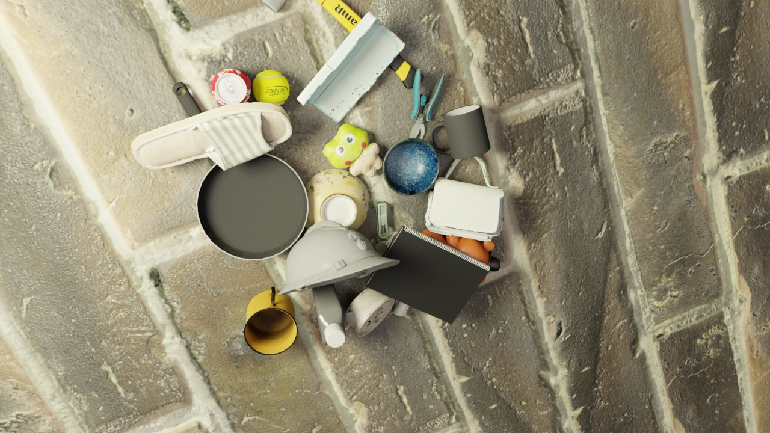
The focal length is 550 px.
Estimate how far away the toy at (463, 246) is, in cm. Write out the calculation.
Edge pixels: (424, 229), (489, 260)
True size ≈ 15.0 cm
Apparent size = √((489 − 424)² + (260 − 229)²) = 72 px
Distance = focal length × true size / apparent size = 550 × 15.0 / 72 = 114.6 cm
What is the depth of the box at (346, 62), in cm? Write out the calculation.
Edge pixels: (386, 27), (318, 109)
True size ≈ 19.2 cm
Apparent size = √((386 − 318)² + (109 − 27)²) = 107 px
Distance = focal length × true size / apparent size = 550 × 19.2 / 107 = 98.7 cm
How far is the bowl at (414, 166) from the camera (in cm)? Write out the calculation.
Edge pixels: (410, 138), (410, 195)
True size ≈ 11.4 cm
Apparent size = 195 − 138 = 57 px
Distance = focal length × true size / apparent size = 550 × 11.4 / 57 = 110.0 cm
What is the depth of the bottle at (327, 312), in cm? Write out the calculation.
Edge pixels: (324, 286), (335, 347)
True size ≈ 12.3 cm
Apparent size = √((335 − 324)² + (347 − 286)²) = 62 px
Distance = focal length × true size / apparent size = 550 × 12.3 / 62 = 109.1 cm
